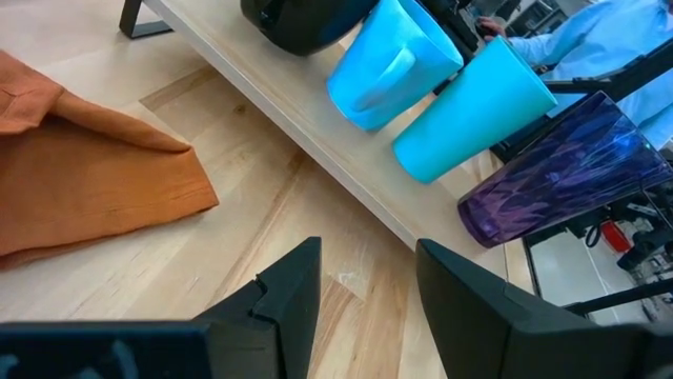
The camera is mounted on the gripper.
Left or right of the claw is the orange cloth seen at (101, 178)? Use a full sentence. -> To grasp the orange cloth, the jaws have to slide left.
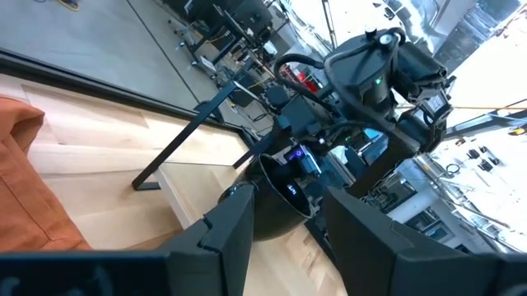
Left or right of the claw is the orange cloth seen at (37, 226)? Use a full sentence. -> To grasp the orange cloth, the jaws have to slide left.
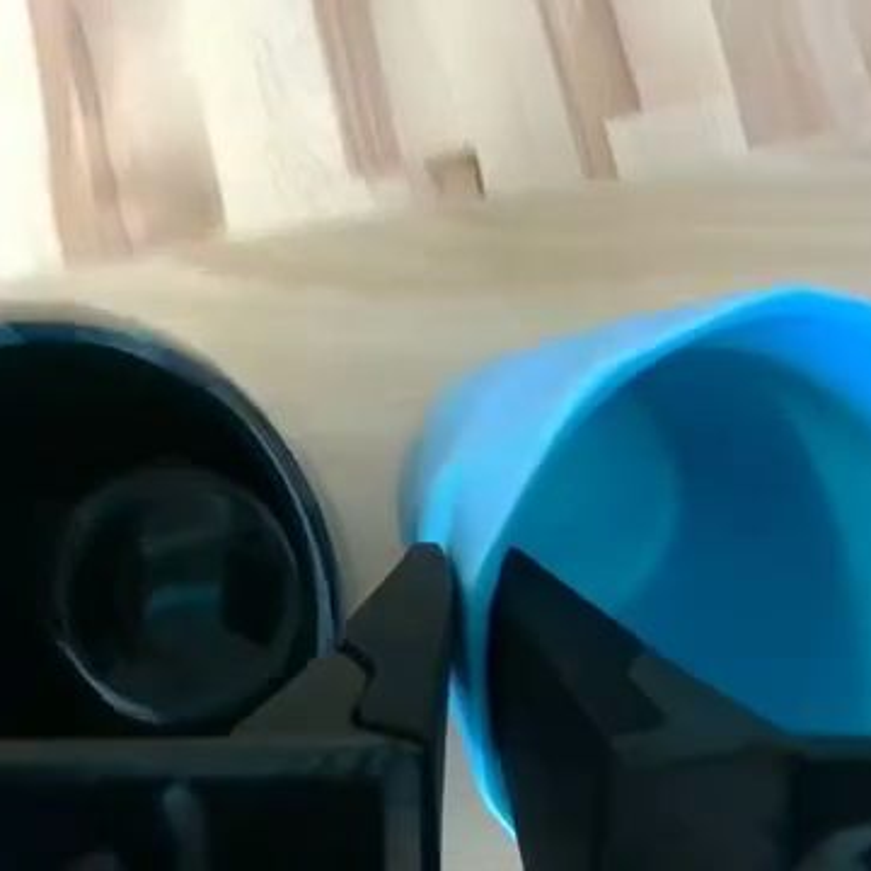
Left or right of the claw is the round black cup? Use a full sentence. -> To grasp the round black cup, the jaws have to slide left.
